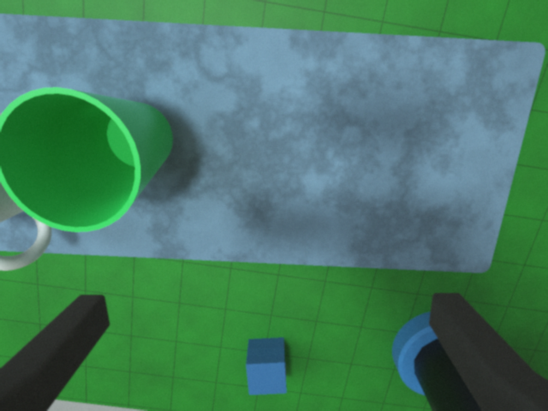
[INFO] the surface at (x=241, y=32) horizontal side vs hand: Left
[INFO] the surface at (x=365, y=373) horizontal side vs hand: Right
[INFO] the cup at (x=79, y=155) horizontal side vs hand: Left
[INFO] the surface at (x=253, y=116) horizontal side vs hand: Left
[INFO] Euclidean distance to the block from fingertips: 27.0 cm
[INFO] the cup at (x=79, y=155) camera depth: 27.2 cm
